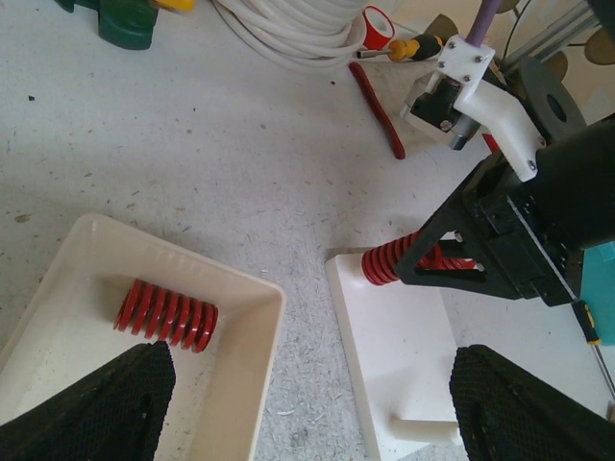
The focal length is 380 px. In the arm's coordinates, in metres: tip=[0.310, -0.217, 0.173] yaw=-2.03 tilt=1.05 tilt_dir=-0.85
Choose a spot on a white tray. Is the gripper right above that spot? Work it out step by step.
White tray: at (64, 336)
Where the gripper would land: (166, 402)
Offset right in the picture ≈ -0.061 m
Offset up in the picture ≈ 0.031 m
Picture right, in the arm's axes = (cos(yaw), sin(yaw)) = (cos(-2.03), sin(-2.03)) = (-0.443, -0.896)
Picture up, in the arm's axes = (-sin(yaw), cos(yaw)) = (0.896, -0.443)
Move = offset right × picture right + offset up × picture up = -0.061 × (-0.443, -0.896) + 0.031 × (0.896, -0.443) = (0.055, 0.041) m
New position = tip + move = (0.310, -0.217) + (0.055, 0.041) = (0.365, -0.176) m
Distance to move = √(0.055² + 0.041²) = 0.069 m
Lined up (within 0.02 m)? 0.069 ≥ 0.02, so no
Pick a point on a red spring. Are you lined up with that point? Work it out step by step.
Red spring: at (178, 317)
Where the gripper would land: (166, 402)
Offset right in the picture ≈ -0.009 m, ignoring height (the point only appears right of the landing spot because of the viewpoint)
Offset up in the picture ≈ 0.043 m
Picture right, in the arm's axes = (cos(yaw), sin(yaw)) = (cos(-2.03), sin(-2.03)) = (-0.443, -0.896)
Picture up, in the arm's axes = (-sin(yaw), cos(yaw)) = (0.896, -0.443)
Move = offset right × picture right + offset up × picture up = -0.009 × (-0.443, -0.896) + 0.043 × (0.896, -0.443) = (0.043, -0.011) m
New position = tip + move = (0.310, -0.217) + (0.043, -0.011) = (0.353, -0.228) m
Distance to move = √(0.043² + (-0.011)²) = 0.044 m
Lined up (within 0.02 m)? 0.044 ≥ 0.02, so no
